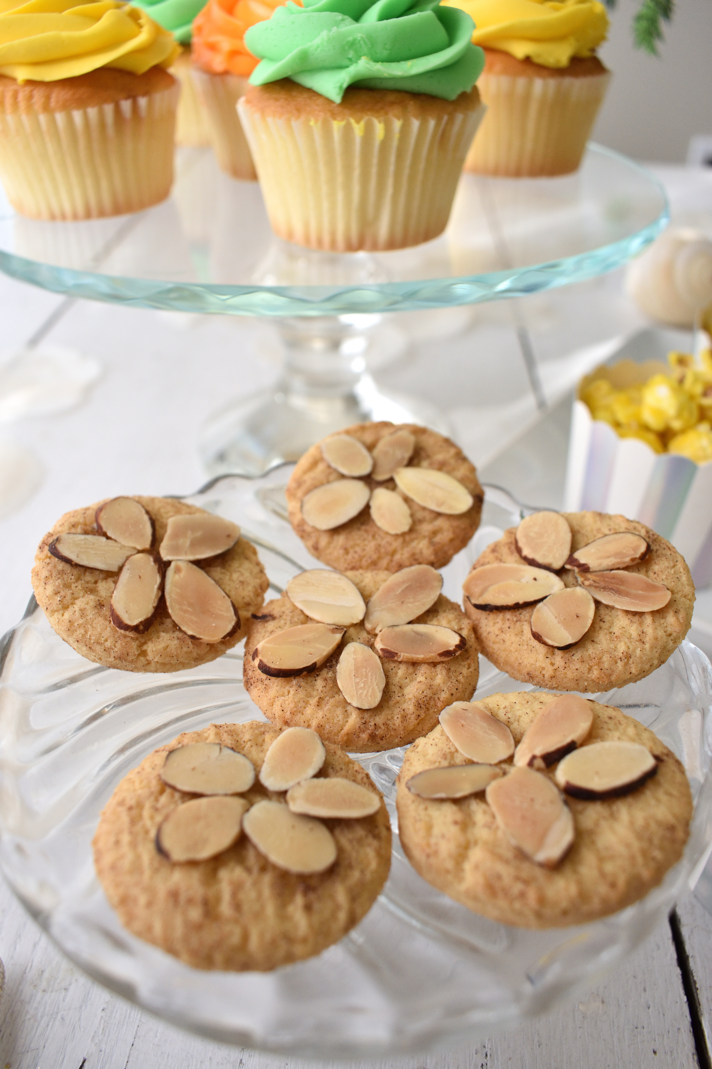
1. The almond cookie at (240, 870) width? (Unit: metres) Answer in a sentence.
The width of the almond cookie at (240, 870) is 0.057 meters.
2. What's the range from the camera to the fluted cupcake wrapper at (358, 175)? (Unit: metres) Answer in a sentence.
The depth at the fluted cupcake wrapper at (358, 175) is 0.363 meters.
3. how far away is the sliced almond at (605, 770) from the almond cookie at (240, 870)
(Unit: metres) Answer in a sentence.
The sliced almond at (605, 770) lies at a distance from the almond cookie at (240, 870) of about 0.077 meters.
